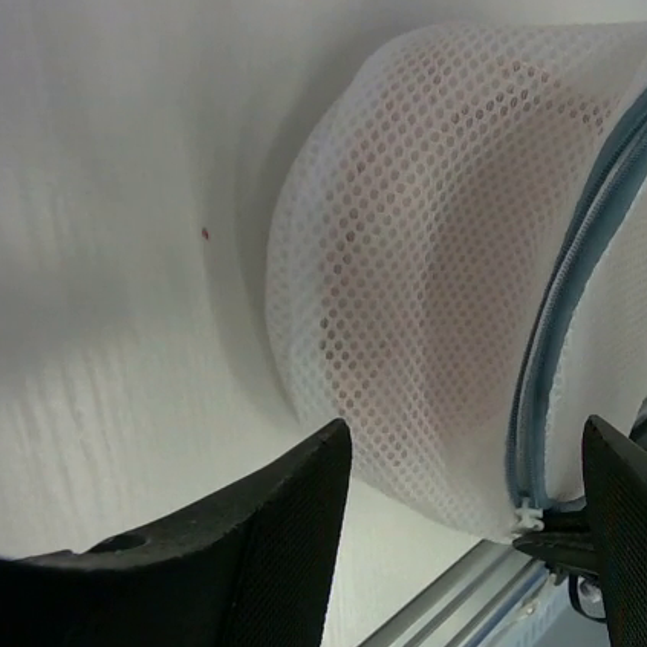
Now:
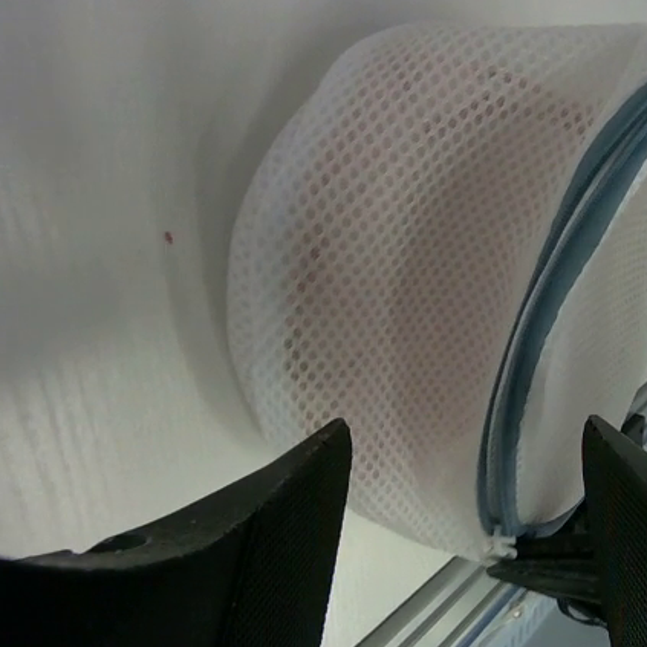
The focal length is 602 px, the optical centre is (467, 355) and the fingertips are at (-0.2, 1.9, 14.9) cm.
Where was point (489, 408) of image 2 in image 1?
[517, 387]
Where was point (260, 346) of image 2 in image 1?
[298, 326]
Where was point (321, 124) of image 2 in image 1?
[357, 116]
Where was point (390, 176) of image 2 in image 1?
[422, 164]
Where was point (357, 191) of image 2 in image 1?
[390, 178]
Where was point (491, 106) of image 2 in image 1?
[515, 99]
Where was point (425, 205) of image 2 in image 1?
[454, 193]
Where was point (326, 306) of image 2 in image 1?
[360, 288]
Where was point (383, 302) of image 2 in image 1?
[412, 285]
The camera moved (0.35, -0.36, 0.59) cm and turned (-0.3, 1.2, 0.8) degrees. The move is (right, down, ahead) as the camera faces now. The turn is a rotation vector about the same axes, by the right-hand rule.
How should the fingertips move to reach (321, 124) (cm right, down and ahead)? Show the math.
Same point in image 1: (357, 116)
Lens distortion: small
Without the rotation = (357, 116) rotated by (0.3, -1.2, -0.8) degrees = (340, 113)
Disparity in x = 340 − 321 = 19 px
Pixels from centre = 340 − 467 = -127 px
Depth = (focal length × move right − pixels from centre × move ahead) ÷ disparity = (602 × 0.35 − (-127) × 0.59) ÷ 19 = (210.7 − (-74.93)) ÷ 19 = 285.63 ÷ 19 = 15.0 cm
Right of the camera = (x − centre x) × depth ÷ focal length = (321 − 467) × 15.0 ÷ 602 = -3.6 cm
Down from the camera = (y − centre y) × depth ÷ focal length = (124 − 355) × 15.0 ÷ 602 = -5.8 cm
Offset = (right, down, depth) − fingertips = (-3.6, -5.8, 15.0) − (-0.2, 1.9, 14.9) = (-3.4, -7.7, 0.1) cm
Between the fingers? no
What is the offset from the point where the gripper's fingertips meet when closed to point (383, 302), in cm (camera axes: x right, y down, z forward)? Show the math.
Same point in image 1: (412, 285)
Lens distortion: too large to triangulate
Estimated depth ≈ 16.5 cm
Right of the camera = (x − centre x) × depth ÷ focal length = (383 − 467) × 16.5 ÷ 602 = -2.3 cm
Down from the camera = (y − centre y) × depth ÷ focal length = (302 − 355) × 16.5 ÷ 602 = -1.5 cm
Offset = (right, down, depth) − fingertips = (-2.3, -1.5, 16.5) − (-0.2, 1.9, 14.9) = (-2.1, -3.4, 1.6) cm
Between the fingers? no
